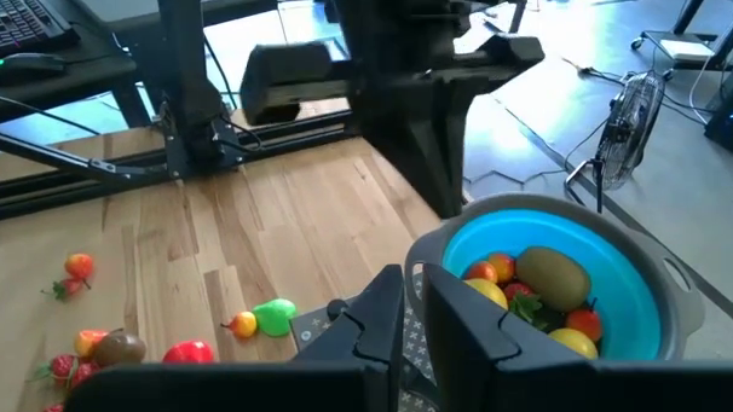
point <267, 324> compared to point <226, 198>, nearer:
point <267, 324>
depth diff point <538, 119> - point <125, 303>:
191.2 centimeters
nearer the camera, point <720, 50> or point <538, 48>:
point <538, 48>
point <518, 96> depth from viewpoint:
261.6 centimeters
